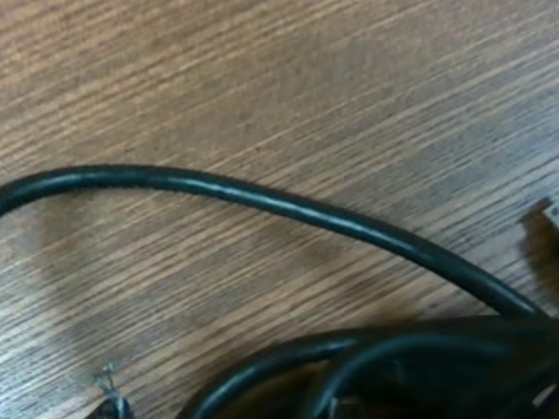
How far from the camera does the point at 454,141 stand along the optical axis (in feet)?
0.457

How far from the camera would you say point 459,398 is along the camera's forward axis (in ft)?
0.348

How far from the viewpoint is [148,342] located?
121 millimetres

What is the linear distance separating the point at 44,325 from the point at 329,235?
0.069 meters

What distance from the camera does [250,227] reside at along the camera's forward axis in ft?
0.423

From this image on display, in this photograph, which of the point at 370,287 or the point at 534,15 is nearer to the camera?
the point at 370,287

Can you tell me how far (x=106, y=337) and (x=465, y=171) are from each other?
3.73 inches

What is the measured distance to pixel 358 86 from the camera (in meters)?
0.140

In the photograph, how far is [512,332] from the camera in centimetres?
11.4

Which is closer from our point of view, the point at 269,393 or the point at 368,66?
the point at 269,393

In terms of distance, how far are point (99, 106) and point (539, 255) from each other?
0.369 ft

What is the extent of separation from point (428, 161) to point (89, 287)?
8.7 centimetres

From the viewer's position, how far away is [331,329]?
0.126 metres

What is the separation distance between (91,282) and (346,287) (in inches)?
2.33

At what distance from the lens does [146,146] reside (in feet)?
0.428

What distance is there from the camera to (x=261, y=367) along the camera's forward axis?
118 mm

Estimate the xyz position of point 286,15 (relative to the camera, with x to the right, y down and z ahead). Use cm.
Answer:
(0.1, -4.9, 14.2)

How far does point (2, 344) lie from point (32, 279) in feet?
0.053

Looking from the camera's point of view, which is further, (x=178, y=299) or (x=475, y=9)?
(x=475, y=9)

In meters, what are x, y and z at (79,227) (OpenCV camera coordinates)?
(-0.047, 0.004, 0.125)

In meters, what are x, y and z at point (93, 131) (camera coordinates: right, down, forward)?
(-0.045, -0.019, 0.130)
